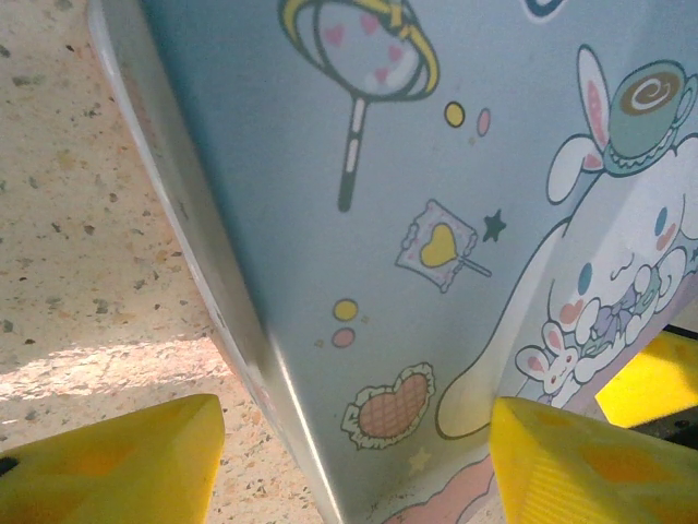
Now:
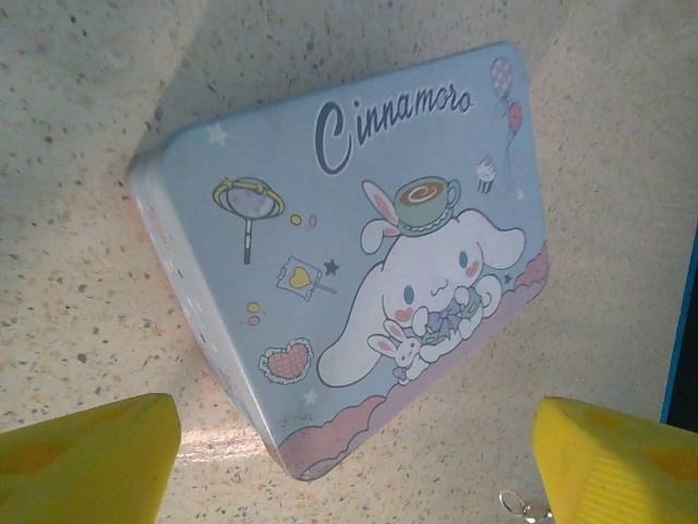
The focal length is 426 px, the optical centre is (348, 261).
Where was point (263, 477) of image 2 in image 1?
[295, 485]
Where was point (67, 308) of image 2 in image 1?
out of view
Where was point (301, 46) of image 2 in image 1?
out of view
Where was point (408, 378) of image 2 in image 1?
hidden
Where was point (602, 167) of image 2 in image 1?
out of view
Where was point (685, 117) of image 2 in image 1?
out of view
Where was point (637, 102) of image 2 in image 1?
out of view
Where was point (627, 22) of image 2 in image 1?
out of view
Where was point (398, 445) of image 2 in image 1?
hidden
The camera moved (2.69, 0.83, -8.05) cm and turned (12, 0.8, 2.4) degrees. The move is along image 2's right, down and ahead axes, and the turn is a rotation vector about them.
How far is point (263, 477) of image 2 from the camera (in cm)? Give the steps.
Match in image 1: (295, 485)
Lens distortion: small
With the camera's turn undone = (295, 485) rotated by (-12, -0.8, -2.4) degrees = (293, 618)
Parallax in y = 618 − 477 = 141 px
Pixels from centre = 618 − 261 = 357 px
Depth = (focal length × move down − pixels from centre × move ahead) ÷ parallax = (426 × 0.83 − 357 × (-8.05)) ÷ 141 = (353.58 − (-2873.85)) ÷ 141 = 3227.43 ÷ 141 = 22.9 cm
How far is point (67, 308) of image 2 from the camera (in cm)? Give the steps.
Match in image 1: out of view, so can't triangulate
Depth by eye ≈ 16.7 cm
